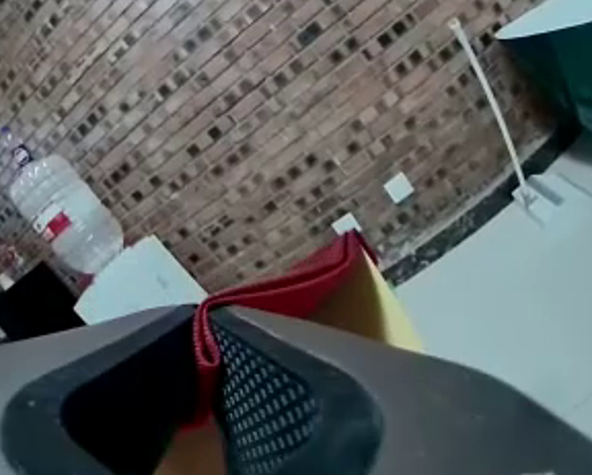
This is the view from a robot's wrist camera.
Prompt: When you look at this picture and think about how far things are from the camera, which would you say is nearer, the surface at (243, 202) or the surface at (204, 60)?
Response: the surface at (204, 60)

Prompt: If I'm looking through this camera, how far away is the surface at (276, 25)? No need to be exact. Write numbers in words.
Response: ninety centimetres

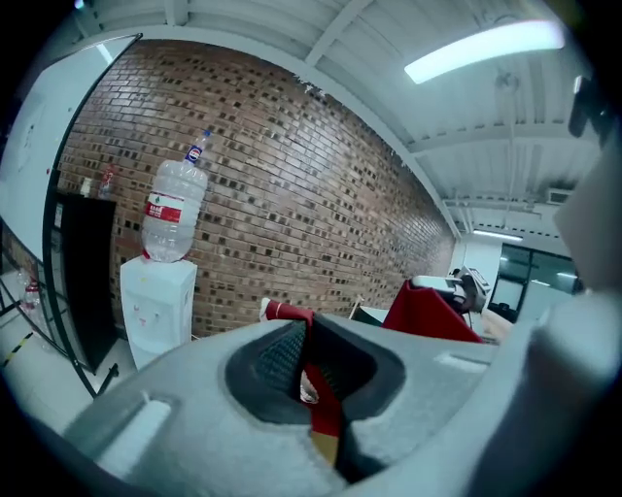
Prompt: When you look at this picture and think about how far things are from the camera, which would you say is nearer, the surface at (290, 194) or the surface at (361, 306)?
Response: the surface at (290, 194)

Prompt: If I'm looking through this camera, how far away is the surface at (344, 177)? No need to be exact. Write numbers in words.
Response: one hundred eighteen centimetres

